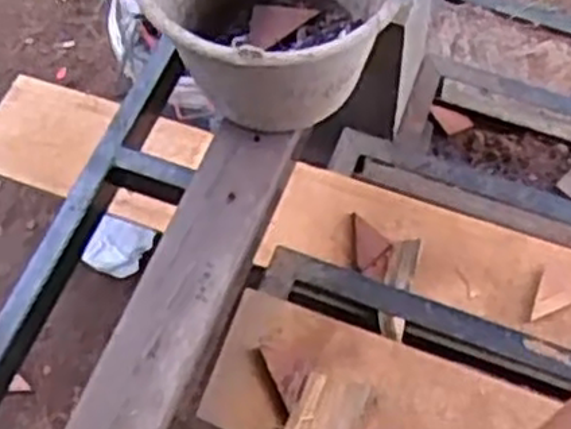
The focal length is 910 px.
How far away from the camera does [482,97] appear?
1.785m

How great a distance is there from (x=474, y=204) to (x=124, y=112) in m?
0.636

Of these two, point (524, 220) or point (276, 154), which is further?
point (524, 220)

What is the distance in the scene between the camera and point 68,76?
6.100ft

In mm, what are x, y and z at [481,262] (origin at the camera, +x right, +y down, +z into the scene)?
(295, 71, 1378)

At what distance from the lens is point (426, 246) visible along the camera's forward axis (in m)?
1.377

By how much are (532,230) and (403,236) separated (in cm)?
22.3

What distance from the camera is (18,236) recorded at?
1.698 meters

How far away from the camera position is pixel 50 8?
187.4cm

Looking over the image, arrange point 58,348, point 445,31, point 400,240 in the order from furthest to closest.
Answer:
point 445,31
point 58,348
point 400,240

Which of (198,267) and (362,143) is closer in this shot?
(198,267)

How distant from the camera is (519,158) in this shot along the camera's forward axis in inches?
68.74

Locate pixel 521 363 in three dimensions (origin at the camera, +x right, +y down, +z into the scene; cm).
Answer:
(31.9, 19.9, 124.3)

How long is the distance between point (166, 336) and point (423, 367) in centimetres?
38.9

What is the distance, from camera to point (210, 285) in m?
0.972

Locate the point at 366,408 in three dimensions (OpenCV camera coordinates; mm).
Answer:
(102, 238, 1152)

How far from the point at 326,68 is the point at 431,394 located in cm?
46.9

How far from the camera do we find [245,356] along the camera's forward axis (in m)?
1.191

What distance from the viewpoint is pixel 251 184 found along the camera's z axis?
101.3 centimetres

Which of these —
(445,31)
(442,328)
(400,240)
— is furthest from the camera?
(445,31)

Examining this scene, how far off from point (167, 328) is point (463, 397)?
0.421 meters

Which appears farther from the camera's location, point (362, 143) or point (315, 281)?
point (362, 143)

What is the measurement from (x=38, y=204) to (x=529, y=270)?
0.884m
